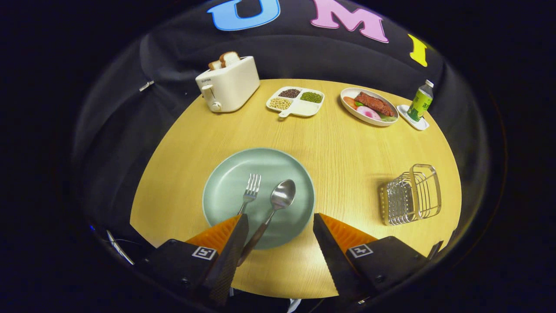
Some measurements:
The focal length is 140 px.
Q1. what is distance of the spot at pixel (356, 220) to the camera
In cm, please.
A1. 21.2 cm

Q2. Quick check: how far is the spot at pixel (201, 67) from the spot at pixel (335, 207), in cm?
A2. 90.8 cm

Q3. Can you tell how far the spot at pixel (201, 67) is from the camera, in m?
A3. 0.504 m

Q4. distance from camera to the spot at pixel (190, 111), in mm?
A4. 489 mm

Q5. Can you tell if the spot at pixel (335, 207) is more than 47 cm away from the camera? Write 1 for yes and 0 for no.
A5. 0

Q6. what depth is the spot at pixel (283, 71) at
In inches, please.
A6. 21.0 in

